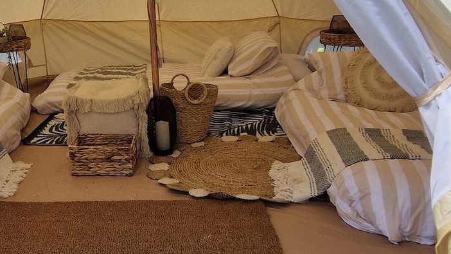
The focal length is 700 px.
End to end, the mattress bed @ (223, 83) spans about 1.78 meters.
